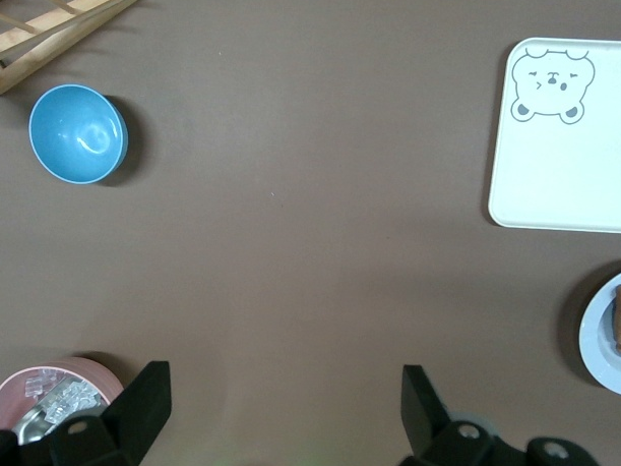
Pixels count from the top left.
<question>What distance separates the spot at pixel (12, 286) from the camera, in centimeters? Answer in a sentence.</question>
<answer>The z-distance from the camera to the spot at pixel (12, 286) is 64.6 cm.</answer>
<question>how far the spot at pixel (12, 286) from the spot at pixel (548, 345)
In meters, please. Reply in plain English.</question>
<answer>Straight-line distance, the spot at pixel (12, 286) to the spot at pixel (548, 345): 0.881 m.</answer>
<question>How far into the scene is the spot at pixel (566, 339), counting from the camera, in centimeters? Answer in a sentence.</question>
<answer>The spot at pixel (566, 339) sits 62.3 cm from the camera.</answer>
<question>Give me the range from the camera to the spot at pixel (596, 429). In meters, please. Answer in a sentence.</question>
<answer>The spot at pixel (596, 429) has a depth from the camera of 0.647 m.</answer>
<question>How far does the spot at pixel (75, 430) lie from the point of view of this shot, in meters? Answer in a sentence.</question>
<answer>From where the picture was taken, the spot at pixel (75, 430) is about 0.105 m away.</answer>
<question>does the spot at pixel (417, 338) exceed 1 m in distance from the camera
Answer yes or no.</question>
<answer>no</answer>
